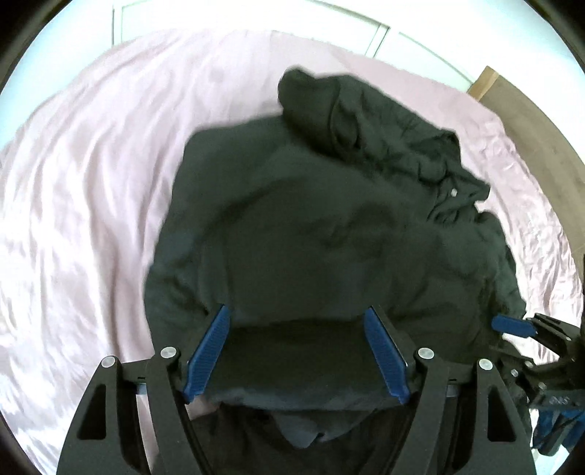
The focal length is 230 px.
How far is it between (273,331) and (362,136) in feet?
0.831

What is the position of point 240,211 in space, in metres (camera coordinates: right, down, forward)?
(-0.043, -0.029, 0.168)

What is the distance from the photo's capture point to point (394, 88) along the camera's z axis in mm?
549

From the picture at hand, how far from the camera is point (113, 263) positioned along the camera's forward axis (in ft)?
0.532

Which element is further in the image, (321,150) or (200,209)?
(321,150)

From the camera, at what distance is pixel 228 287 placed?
14.2 centimetres

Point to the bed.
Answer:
[91, 183]

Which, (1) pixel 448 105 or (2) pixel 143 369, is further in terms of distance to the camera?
(1) pixel 448 105

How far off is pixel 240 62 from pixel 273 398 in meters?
0.611

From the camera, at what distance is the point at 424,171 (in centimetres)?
31.1

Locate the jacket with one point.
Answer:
[311, 227]

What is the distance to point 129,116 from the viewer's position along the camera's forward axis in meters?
0.234

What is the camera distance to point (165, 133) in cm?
24.1

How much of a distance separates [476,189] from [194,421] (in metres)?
0.502

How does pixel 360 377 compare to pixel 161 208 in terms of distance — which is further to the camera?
pixel 161 208

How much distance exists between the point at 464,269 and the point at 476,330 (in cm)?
6.9

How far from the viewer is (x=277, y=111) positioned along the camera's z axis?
1.052 ft

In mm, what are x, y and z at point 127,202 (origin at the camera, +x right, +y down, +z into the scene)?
(-181, -50, 190)

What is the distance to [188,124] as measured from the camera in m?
0.260
